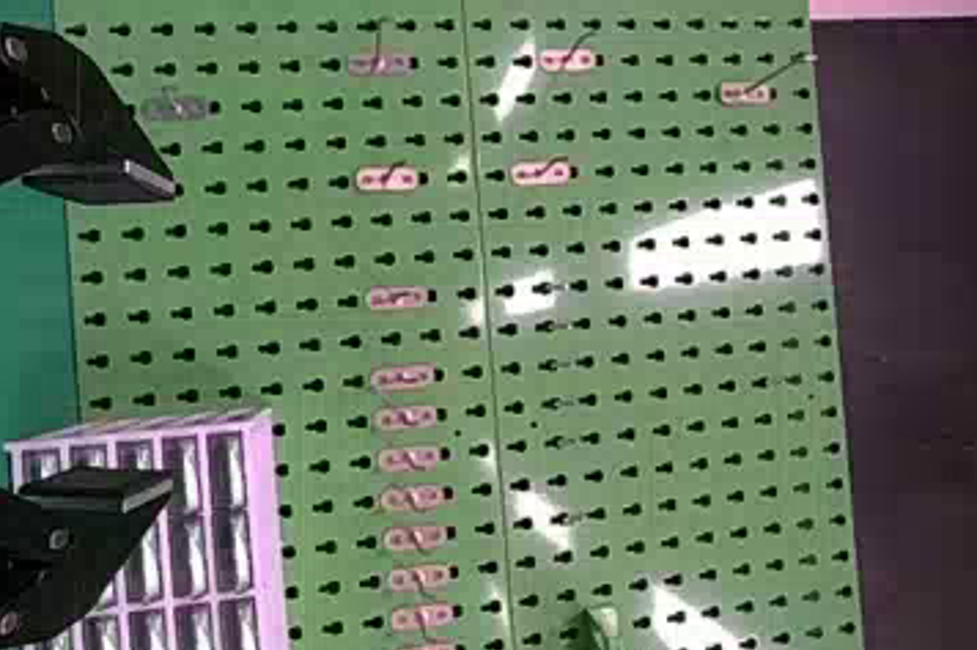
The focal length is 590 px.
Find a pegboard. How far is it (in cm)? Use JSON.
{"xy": [621, 333], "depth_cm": 77.8}
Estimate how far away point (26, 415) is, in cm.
58.5
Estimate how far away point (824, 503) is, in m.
0.810
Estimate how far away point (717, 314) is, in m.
0.819
